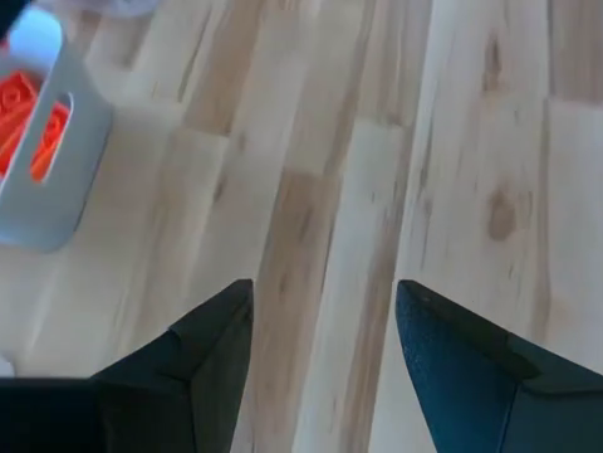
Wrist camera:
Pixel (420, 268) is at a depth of 10.5 inches.
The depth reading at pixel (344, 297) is 10.4 inches.
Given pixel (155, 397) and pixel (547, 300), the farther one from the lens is pixel (547, 300).
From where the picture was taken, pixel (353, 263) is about 10.6 inches away.
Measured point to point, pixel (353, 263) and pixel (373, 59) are 6.3 inches apart.
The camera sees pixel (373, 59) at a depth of 12.4 inches.
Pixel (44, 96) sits 8.7 inches from the camera.
